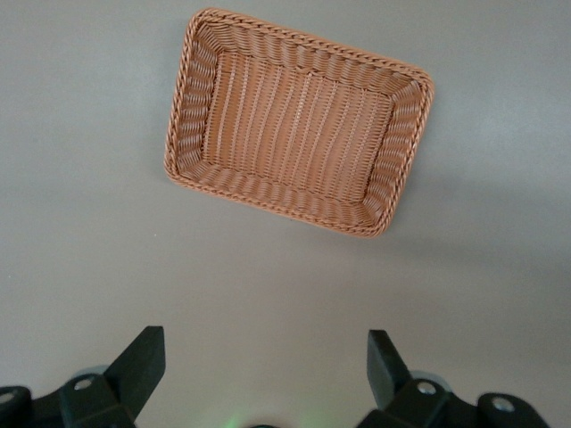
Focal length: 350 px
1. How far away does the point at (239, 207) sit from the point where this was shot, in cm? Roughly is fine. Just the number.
58
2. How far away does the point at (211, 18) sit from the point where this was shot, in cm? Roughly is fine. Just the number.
45
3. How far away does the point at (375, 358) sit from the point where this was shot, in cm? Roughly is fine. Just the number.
14
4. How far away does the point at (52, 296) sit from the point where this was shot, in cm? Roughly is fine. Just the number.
63
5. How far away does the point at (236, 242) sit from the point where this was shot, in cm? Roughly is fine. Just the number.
59
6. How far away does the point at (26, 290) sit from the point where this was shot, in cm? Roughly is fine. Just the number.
63
